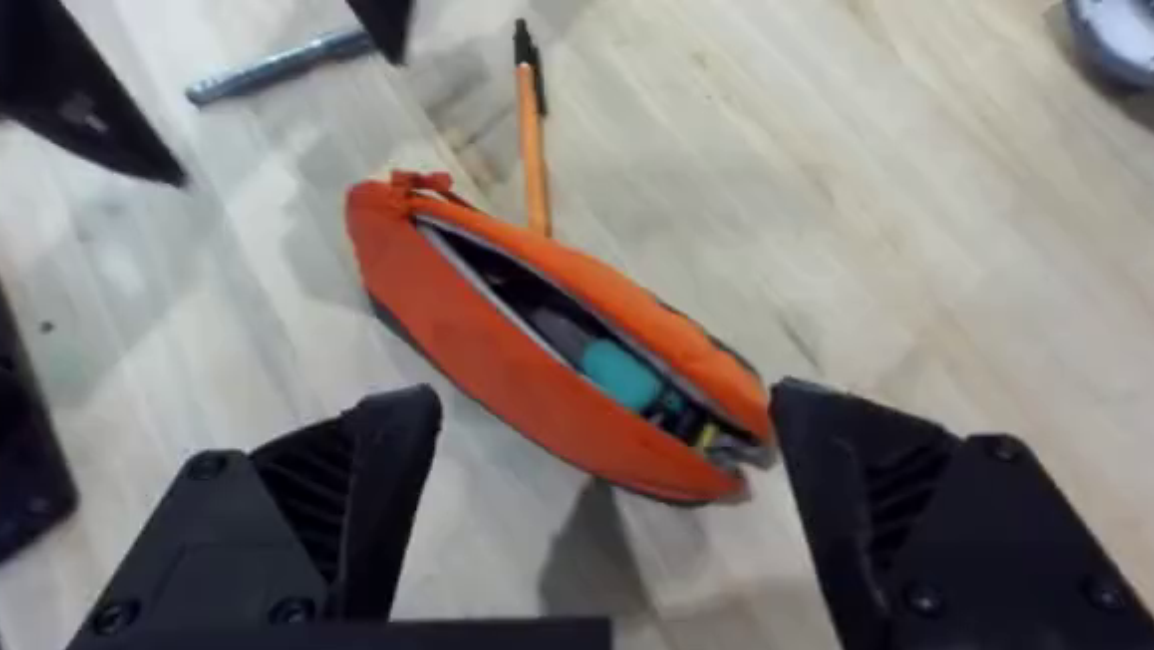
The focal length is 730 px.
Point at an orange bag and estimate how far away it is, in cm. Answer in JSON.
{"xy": [461, 270], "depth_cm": 30.3}
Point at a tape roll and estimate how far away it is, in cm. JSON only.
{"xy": [1153, 40], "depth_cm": 33.9}
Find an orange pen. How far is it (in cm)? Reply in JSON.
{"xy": [533, 106], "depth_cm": 41.8}
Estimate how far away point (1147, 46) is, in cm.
33.8
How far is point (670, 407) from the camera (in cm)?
34.4
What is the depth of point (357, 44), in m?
0.457
